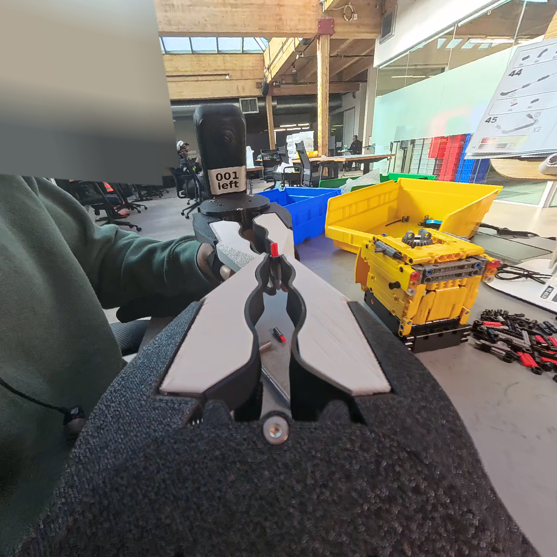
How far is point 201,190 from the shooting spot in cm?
365.7

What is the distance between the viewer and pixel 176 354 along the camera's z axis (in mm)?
73

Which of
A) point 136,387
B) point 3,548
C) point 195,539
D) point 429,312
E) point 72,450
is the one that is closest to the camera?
point 195,539

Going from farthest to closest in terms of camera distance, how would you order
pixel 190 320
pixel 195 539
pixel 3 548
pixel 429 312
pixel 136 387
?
pixel 429 312 → pixel 3 548 → pixel 190 320 → pixel 136 387 → pixel 195 539

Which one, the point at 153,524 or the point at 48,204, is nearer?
the point at 153,524

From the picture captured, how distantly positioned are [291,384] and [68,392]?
0.577 ft

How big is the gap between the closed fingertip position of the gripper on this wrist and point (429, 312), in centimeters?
17.7

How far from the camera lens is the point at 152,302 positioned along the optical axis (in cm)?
34.1

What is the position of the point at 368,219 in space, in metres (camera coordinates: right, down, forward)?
(0.220, -0.144, 0.570)

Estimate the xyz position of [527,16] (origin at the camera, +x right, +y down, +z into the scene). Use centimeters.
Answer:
(309.9, -325.4, 290.8)

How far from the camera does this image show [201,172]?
354.4 cm

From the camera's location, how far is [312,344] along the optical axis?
0.077 meters

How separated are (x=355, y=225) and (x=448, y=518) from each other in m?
0.552

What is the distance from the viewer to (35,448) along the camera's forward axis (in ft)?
0.456

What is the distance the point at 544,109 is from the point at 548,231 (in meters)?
3.065

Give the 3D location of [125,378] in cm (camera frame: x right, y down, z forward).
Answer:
(-4.3, 2.8, 6.6)

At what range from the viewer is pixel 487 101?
3.350m

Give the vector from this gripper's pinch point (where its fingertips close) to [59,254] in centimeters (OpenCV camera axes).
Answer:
(-20.8, -0.9, 7.0)

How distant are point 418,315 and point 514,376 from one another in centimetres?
9.4

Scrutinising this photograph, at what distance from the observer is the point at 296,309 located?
10.5cm

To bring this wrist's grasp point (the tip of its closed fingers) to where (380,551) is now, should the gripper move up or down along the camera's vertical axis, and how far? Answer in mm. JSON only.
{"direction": "down", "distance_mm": 58}

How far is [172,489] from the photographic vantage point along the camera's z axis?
0.141 ft

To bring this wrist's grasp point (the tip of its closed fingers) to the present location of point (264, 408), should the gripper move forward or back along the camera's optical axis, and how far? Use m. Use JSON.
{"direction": "forward", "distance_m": 0.054}

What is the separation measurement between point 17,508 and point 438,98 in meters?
5.758

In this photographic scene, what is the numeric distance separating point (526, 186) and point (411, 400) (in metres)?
5.527

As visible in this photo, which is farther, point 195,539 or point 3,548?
point 3,548

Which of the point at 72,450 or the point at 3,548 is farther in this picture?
the point at 72,450
